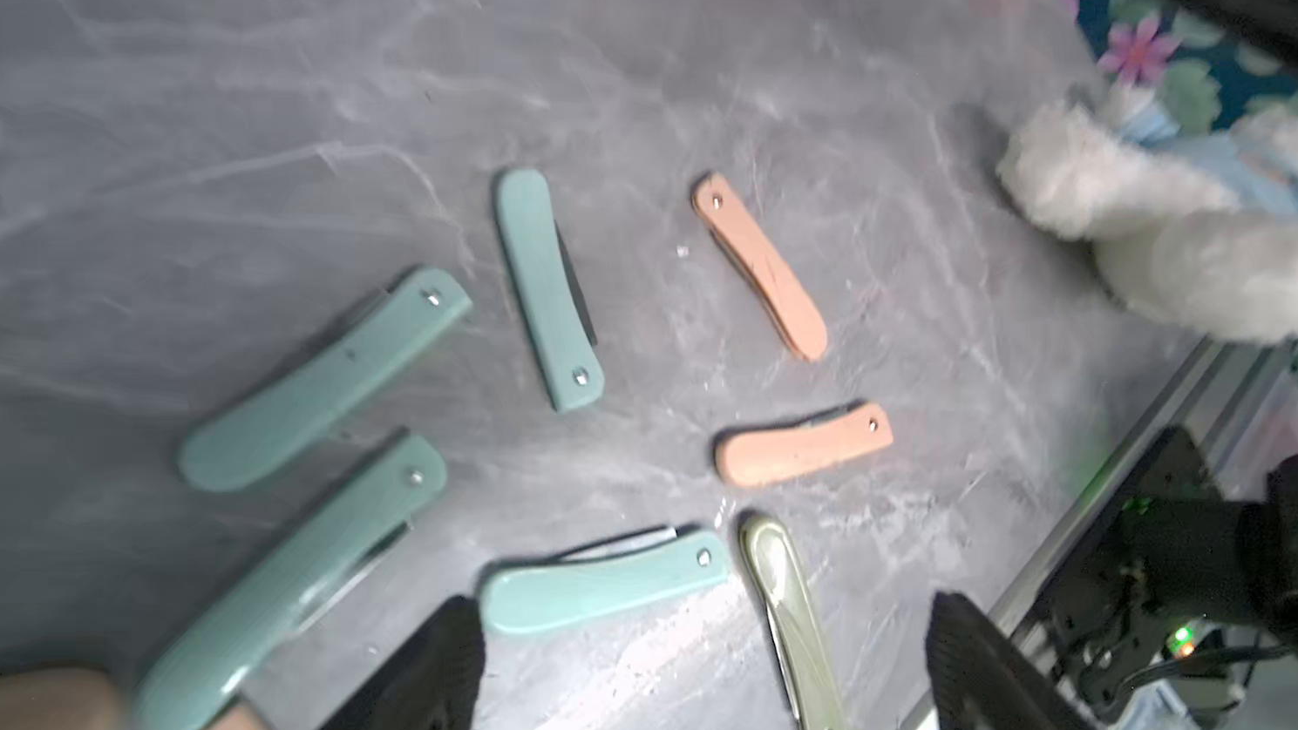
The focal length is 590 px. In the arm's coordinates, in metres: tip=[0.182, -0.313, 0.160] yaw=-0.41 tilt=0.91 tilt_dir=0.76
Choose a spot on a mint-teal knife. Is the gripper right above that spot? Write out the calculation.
Mint-teal knife: at (600, 586)
Where the gripper would land: (541, 564)
Error right in the image ≈ 0.023 m
Error up in the image ≈ -0.007 m
Image right, in the arm's axes = (cos(yaw), sin(yaw)) = (cos(-0.41), sin(-0.41)) = (0.917, -0.399)
Image up, in the arm's axes = (-sin(yaw), cos(yaw)) = (0.399, 0.917)
Move = error right × image right + error up × image up = 0.023 × (0.917, -0.399) + (-0.007) × (0.399, 0.917) = (0.018, -0.016) m
Goal = tip + move = (0.182, -0.313) + (0.018, -0.016) = (0.200, -0.329) m
Distance to move = √(0.018² + (-0.016)²) = 0.024 m
Lined up (within 0.02 m)? 0.024 ≥ 0.02, so no
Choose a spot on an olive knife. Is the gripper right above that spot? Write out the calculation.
Olive knife: at (791, 635)
Where the gripper would land: (541, 564)
Error right in the image ≈ 0.106 m
Error up in the image ≈ -0.029 m
Image right, in the arm's axes = (cos(yaw), sin(yaw)) = (cos(-0.41), sin(-0.41)) = (0.917, -0.399)
Image up, in the arm's axes = (-sin(yaw), cos(yaw)) = (0.399, 0.917)
Move = error right × image right + error up × image up = 0.106 × (0.917, -0.399) + (-0.029) × (0.399, 0.917) = (0.086, -0.069) m
Goal = tip + move = (0.182, -0.313) + (0.086, -0.069) = (0.268, -0.382) m
Distance to move = √(0.086² + (-0.069)²) = 0.110 m
Lined up (within 0.02 m)? 0.110 ≥ 0.02, so no
